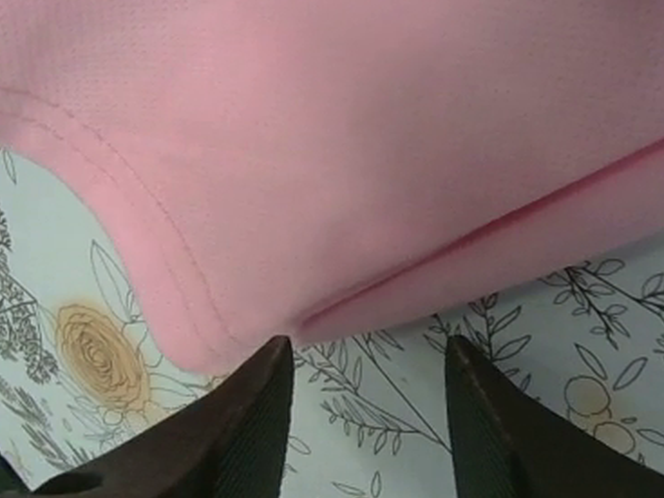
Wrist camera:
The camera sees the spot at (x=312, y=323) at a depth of 0.15 meters.
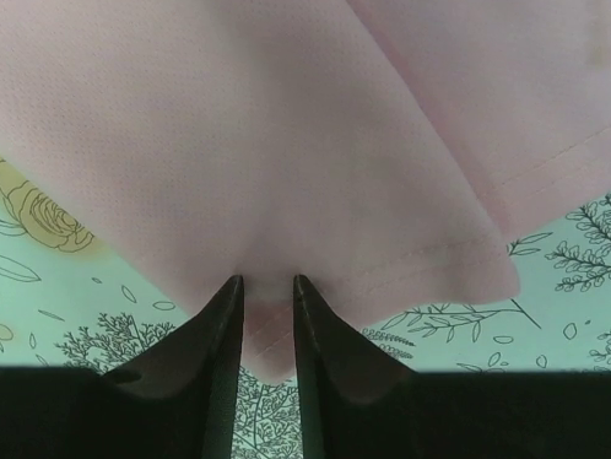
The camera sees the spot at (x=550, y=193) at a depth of 0.13 meters.
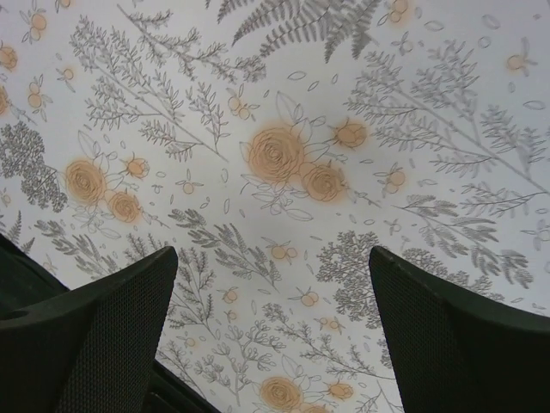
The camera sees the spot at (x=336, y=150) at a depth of 0.24 meters.
